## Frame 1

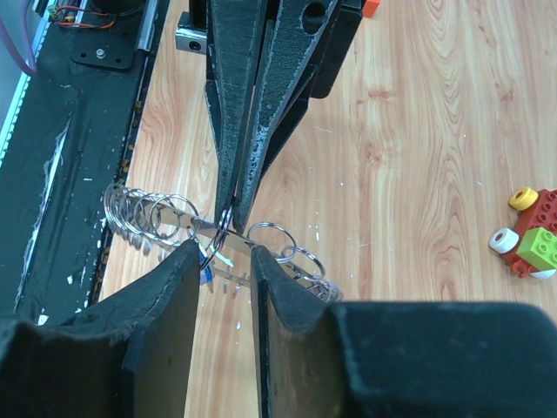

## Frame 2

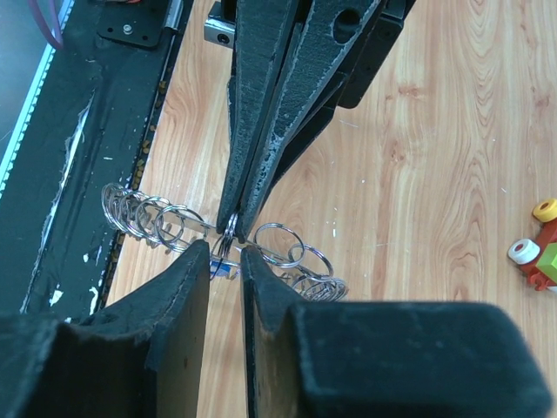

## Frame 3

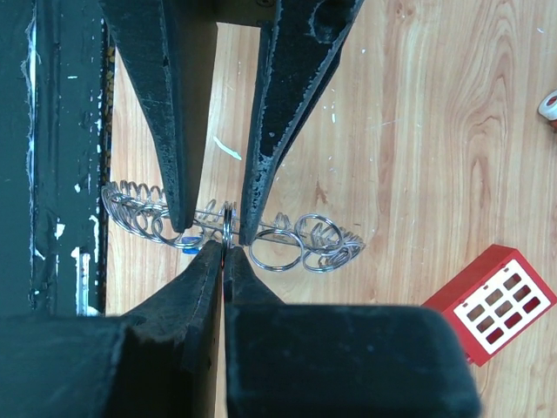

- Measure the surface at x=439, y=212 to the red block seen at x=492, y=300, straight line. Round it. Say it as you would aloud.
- nine centimetres
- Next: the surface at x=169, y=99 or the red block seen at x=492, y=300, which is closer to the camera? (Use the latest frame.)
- the surface at x=169, y=99
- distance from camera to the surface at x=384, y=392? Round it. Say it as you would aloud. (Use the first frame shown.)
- three centimetres
